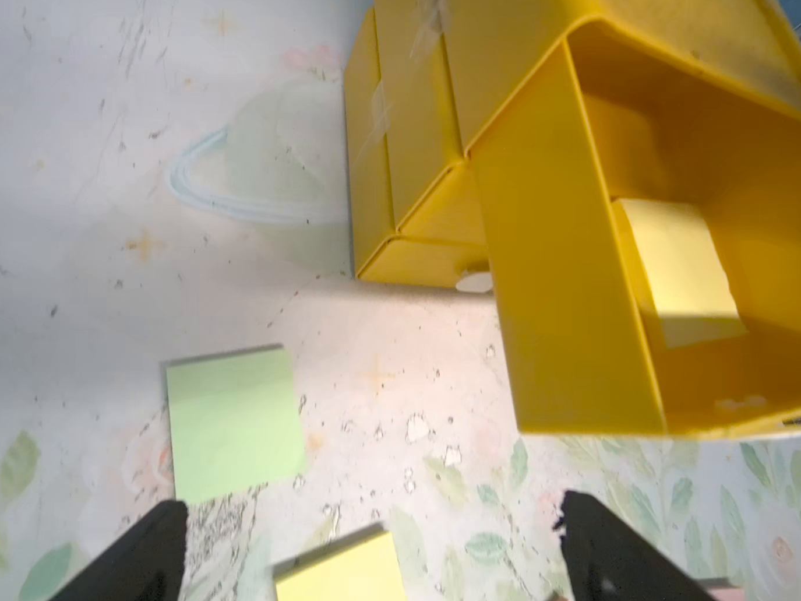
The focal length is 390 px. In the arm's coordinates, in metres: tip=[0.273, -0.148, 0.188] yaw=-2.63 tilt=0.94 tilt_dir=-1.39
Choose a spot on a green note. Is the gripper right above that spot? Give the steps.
Green note: pixel (233, 421)
Spot straight below the gripper: (257, 477)
Offset right in the picture ≈ -0.018 m
Offset up in the picture ≈ 0.031 m
Picture right, in the arm's axes = (cos(yaw), sin(yaw)) = (cos(-2.63), sin(-2.63)) = (-0.872, -0.490)
Picture up, in the arm's axes = (-sin(yaw), cos(yaw)) = (0.490, -0.872)
Move = offset right × picture right + offset up × picture up = -0.018 × (-0.872, -0.490) + 0.031 × (0.490, -0.872) = (0.031, -0.018) m
Goal = tip + move = (0.273, -0.148) + (0.031, -0.018) = (0.304, -0.166) m
Length of the move = √(0.031² + (-0.018)²) = 0.036 m
Lined up (within 0.02 m)? 0.036 ≥ 0.02, so no
